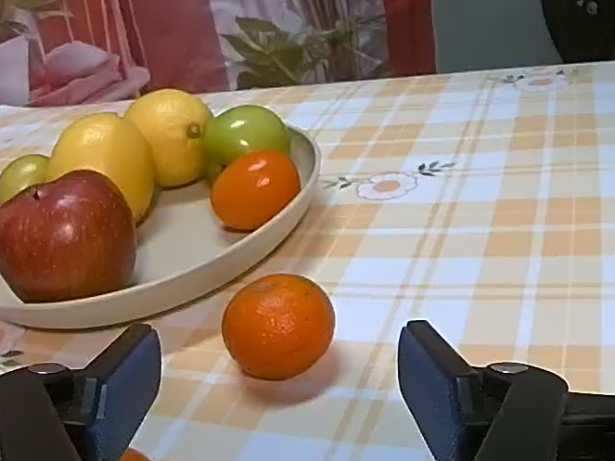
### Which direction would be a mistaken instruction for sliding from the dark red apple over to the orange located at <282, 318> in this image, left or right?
left

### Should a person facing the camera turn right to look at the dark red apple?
yes

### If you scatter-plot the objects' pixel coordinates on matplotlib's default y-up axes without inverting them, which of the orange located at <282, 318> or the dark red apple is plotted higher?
the orange

